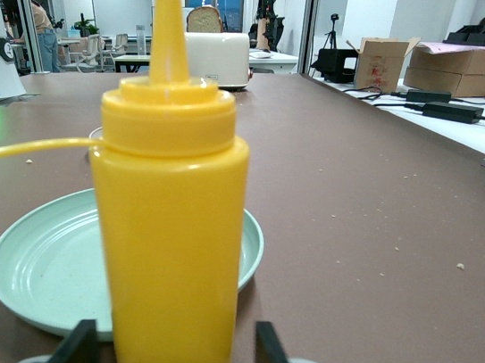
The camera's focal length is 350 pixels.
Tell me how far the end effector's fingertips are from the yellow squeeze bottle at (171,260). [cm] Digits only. 8.6
